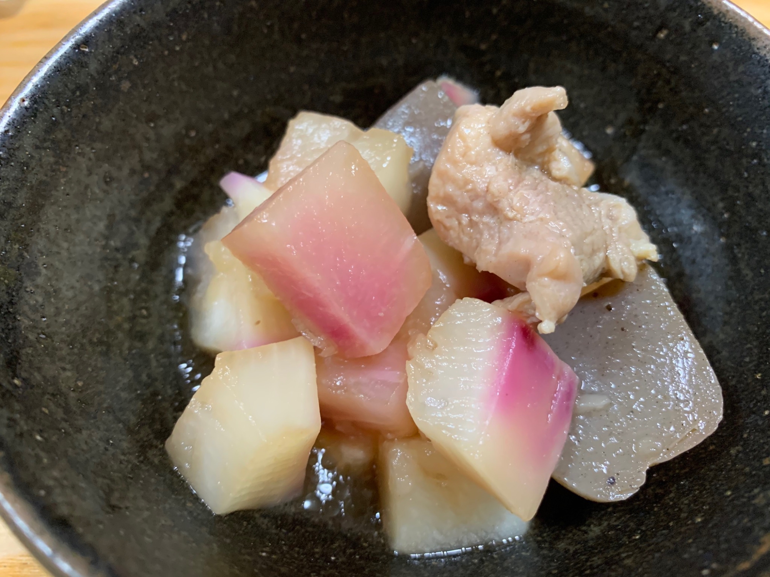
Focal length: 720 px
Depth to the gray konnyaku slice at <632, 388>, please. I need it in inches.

around 4.2in

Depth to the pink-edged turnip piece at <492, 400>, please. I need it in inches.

around 3.6in

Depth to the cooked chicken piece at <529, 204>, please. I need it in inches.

around 3.9in

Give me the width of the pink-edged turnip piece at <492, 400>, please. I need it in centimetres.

around 2.1cm

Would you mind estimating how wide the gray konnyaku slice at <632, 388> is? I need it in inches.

around 1.0in

